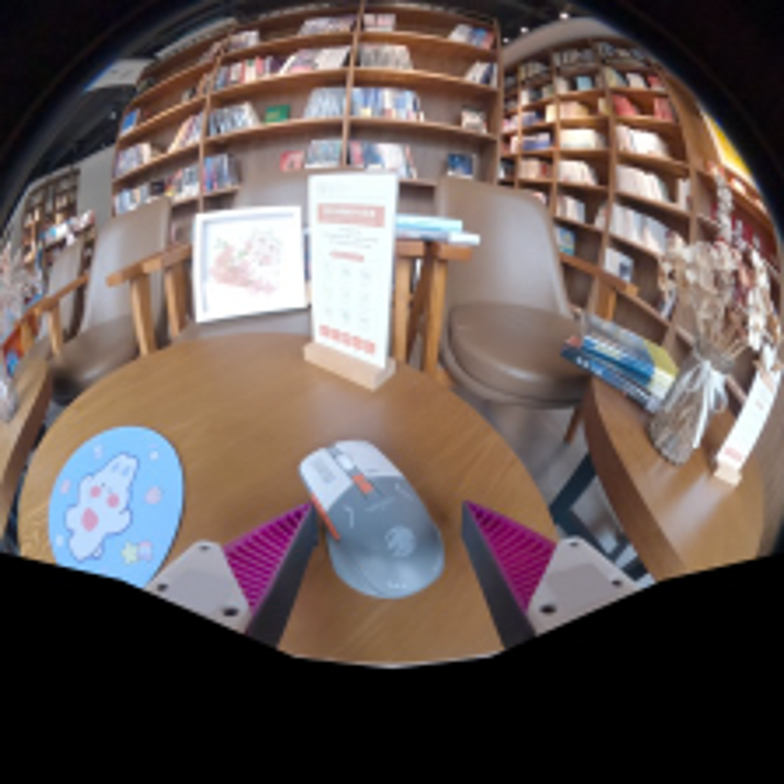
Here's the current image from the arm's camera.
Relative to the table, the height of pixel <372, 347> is 3.8 cm.
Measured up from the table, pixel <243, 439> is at 0.0 cm.
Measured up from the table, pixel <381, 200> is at 18.7 cm.
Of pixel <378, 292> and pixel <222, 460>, pixel <222, 460> is lower.
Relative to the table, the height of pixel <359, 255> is 13.2 cm.
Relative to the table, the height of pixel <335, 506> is 3.2 cm.
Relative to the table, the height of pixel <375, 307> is 8.3 cm.
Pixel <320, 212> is 17.2 cm above the table.
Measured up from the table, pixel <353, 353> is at 2.2 cm.
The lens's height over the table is 19.3 cm.
